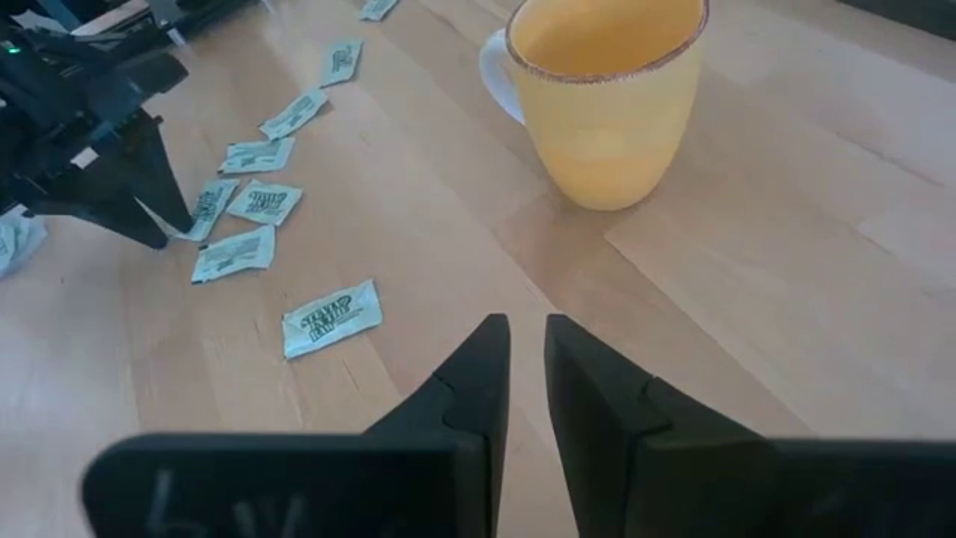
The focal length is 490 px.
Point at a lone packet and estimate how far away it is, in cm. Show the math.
Pixel: (332, 317)
Edge pixels: (282, 338), (378, 300)
Size in pixels = sqrt((378 - 282)**2 + (338 - 300)**2) = 103 px
Real size ~ 6.1 cm
Depth = focal length * real size / size in pixels = 490 * 6.1 / 103 = 29.0 cm
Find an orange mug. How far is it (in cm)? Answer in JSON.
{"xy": [605, 93], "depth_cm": 19.8}
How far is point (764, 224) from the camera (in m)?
0.255
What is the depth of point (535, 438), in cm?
22.3
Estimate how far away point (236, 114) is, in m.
0.436
